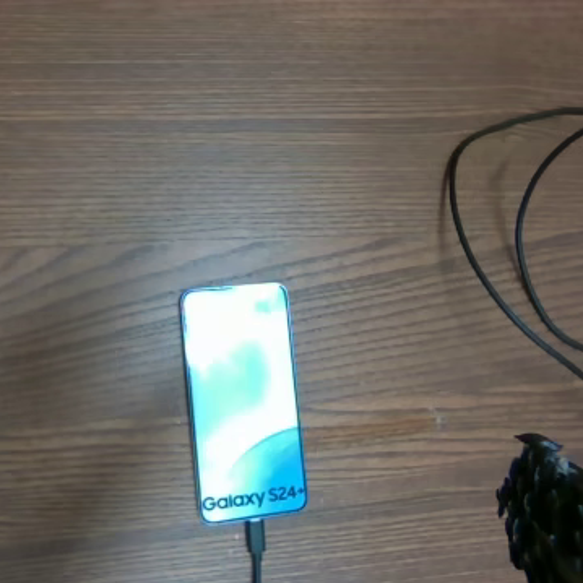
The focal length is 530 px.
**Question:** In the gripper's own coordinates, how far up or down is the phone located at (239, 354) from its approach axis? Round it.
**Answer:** Move the gripper 13 centimeters down.

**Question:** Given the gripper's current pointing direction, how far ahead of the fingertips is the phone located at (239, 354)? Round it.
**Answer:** 24 centimeters in the pointing direction.

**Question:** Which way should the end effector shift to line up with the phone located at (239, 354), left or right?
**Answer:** That's right.

